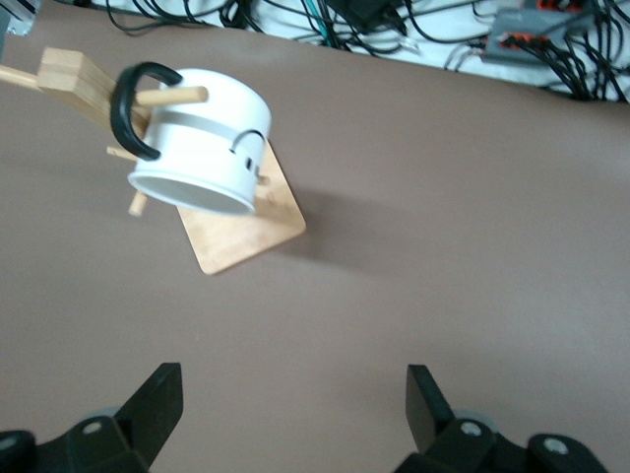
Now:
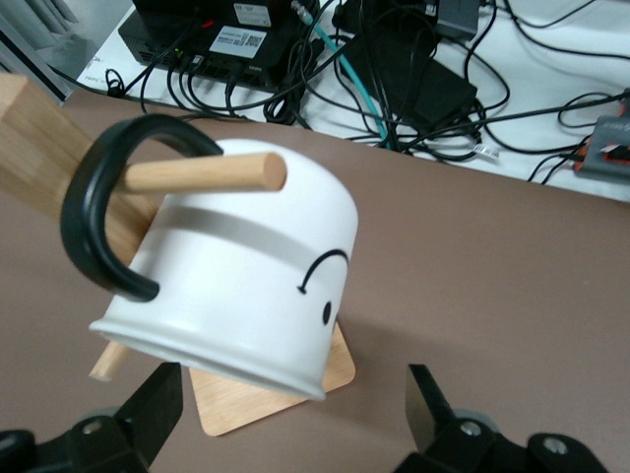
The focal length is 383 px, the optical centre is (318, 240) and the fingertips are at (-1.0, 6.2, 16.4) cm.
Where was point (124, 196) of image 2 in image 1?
[134, 108]
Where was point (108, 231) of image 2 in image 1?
[133, 126]
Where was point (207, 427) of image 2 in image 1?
[204, 268]
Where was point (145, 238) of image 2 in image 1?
[147, 130]
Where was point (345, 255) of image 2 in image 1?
[259, 133]
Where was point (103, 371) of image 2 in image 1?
[136, 209]
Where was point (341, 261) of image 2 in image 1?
[257, 136]
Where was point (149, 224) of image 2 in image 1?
[147, 122]
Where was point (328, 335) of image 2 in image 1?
[252, 176]
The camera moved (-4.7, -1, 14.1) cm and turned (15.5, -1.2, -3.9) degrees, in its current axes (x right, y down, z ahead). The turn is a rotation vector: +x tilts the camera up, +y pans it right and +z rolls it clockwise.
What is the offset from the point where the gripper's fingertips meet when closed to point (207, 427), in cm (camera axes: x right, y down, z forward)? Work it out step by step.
Same point in image 1: (204, 268)
Lens distortion: small
With the camera's turn undone = (204, 268) rotated by (-15.5, 1.2, 3.9) degrees = (201, 368)
Parallax in y = 368 − 427 = -59 px
Pixels from centre = 368 − 240 = 128 px
Depth = (focal length × move down − pixels from centre × move ahead) / parallax = (383 × (-1) − 128 × 14.1) / (-59) = (-383 − 1804.8) / (-59) = -2187.8 / (-59) = 37.1 cm
Right of the camera = (x − centre x) × depth / focal length = (207 − 318) × 37.1 / 383 = -10.8 cm
Down from the camera = (y − centre y) × depth / focal length = (427 − 240) × 37.1 / 383 = 18.1 cm
Offset = (right, down, depth) − fingertips = (-10.8, 18.1, 37.1) − (-1.0, 6.2, 16.4) = (-9.8, 11.9, 20.7) cm
Would the fingertips close on that exact spot? no
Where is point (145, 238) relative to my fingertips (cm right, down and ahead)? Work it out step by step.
Same point in image 1: (147, 130)
Lens distortion: small
With the camera's turn undone = (147, 130) rotated by (-15.5, 1.2, 3.9) degrees = (168, 227)
Parallax in x = 168 − 145 = 23 px
Pixels from centre = 168 − 318 = -150 px
Depth = (focal length × move right − pixels from centre × move ahead) / parallax = (383 × (-4.7) − (-150) × 14.1) / 23 = (-1800.1 − (-2115)) / 23 = 314.9 / 23 = 13.7 cm
Right of the camera = (x − centre x) × depth / focal length = (145 − 318) × 13.7 / 383 = -6.2 cm
Down from the camera = (y − centre y) × depth / focal length = (238 − 240) × 13.7 / 383 = -0.1 cm
Offset = (right, down, depth) − fingertips = (-6.2, -0.1, 13.7) − (-1.0, 6.2, 16.4) = (-5.2, -6.3, -2.7) cm
Would the fingertips close on that exact spot? no
